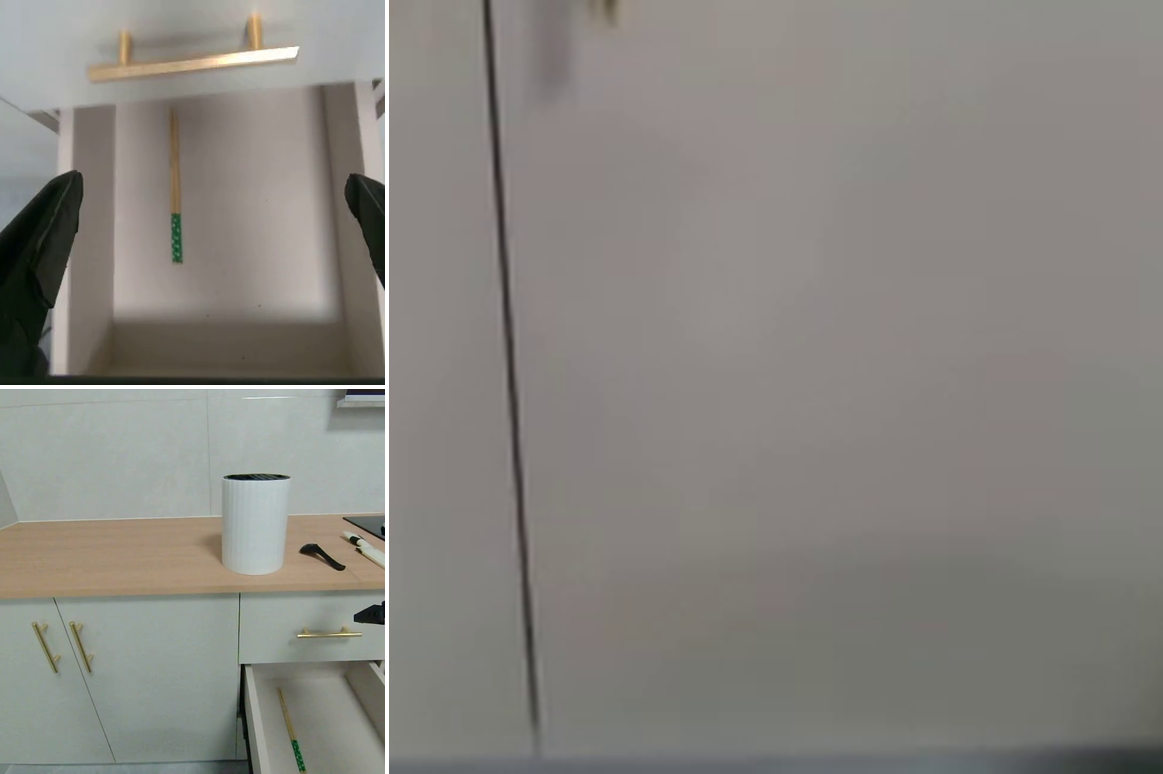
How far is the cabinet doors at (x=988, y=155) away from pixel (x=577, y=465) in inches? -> about 8.9 inches
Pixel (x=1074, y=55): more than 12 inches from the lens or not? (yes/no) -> yes
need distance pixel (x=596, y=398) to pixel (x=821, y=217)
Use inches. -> about 5.1 inches
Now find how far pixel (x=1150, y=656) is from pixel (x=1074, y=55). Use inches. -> about 14.4 inches
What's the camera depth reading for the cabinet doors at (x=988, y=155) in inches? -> about 23.8 inches
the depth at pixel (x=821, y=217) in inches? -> about 24.1 inches
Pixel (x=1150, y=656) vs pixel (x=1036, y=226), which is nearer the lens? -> pixel (x=1036, y=226)
